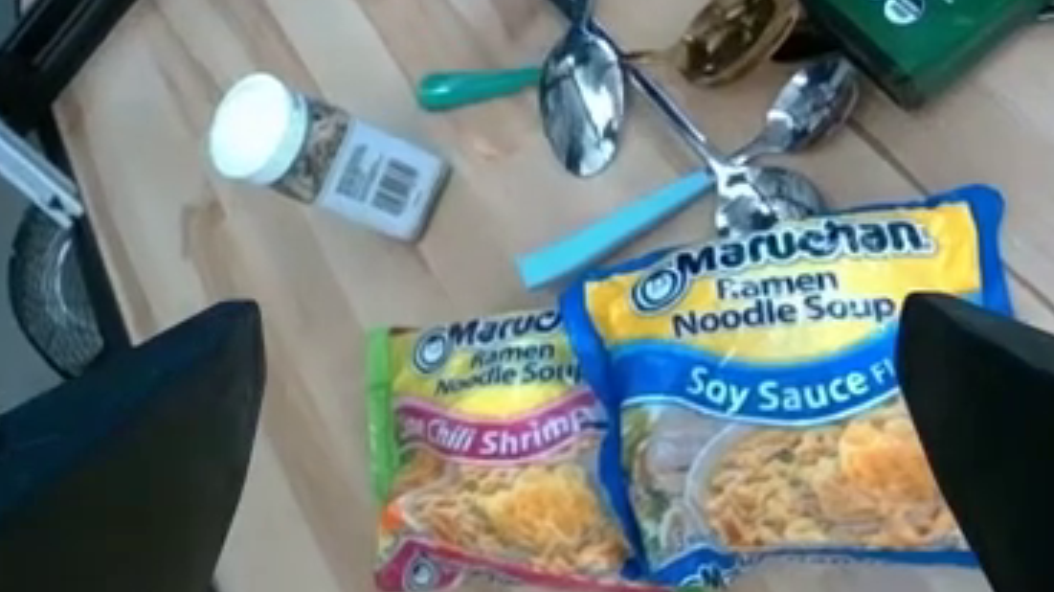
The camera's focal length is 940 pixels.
- If this photo were rotated 360 degrees, which side would the white-lidded spice jar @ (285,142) be on, left or right?
[a] left
[b] right
- a
- Does the white-lidded spice jar appear somewhere other than right of the photo's centre?
[a] no
[b] yes
- b
